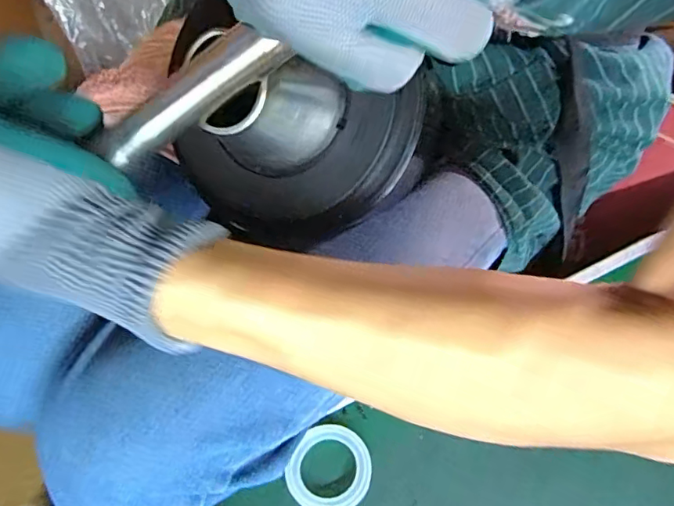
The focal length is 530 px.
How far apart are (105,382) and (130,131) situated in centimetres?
11.9

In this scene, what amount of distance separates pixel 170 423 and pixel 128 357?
4.0cm

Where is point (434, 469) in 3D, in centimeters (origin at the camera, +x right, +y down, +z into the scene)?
(6.7, 15.1, 36.2)

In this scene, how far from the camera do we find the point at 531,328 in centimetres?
17.5

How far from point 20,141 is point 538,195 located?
29.9 centimetres

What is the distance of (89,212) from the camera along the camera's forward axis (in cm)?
18.7

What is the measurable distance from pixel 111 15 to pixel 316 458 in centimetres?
46.9

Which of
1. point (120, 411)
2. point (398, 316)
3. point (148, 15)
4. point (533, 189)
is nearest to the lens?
point (398, 316)

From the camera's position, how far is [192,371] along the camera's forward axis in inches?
9.67

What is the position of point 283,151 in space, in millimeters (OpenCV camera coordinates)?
(-25, -46, 246)

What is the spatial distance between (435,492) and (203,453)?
187 mm

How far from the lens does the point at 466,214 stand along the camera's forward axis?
0.338 m

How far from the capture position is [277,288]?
192mm

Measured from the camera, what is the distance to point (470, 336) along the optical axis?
0.577ft

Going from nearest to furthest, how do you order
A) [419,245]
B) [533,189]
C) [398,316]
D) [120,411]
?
[398,316] < [120,411] < [419,245] < [533,189]

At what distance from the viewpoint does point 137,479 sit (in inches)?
9.15

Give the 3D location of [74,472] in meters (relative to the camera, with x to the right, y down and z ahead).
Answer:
(-0.123, 0.103, 0.238)

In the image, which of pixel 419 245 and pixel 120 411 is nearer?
pixel 120 411

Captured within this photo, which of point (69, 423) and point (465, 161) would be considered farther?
point (465, 161)

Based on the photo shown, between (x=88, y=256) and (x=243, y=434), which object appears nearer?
(x=88, y=256)

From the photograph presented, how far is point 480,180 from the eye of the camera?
34.4 centimetres

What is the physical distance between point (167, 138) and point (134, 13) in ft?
1.310

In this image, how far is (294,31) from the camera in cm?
15.2
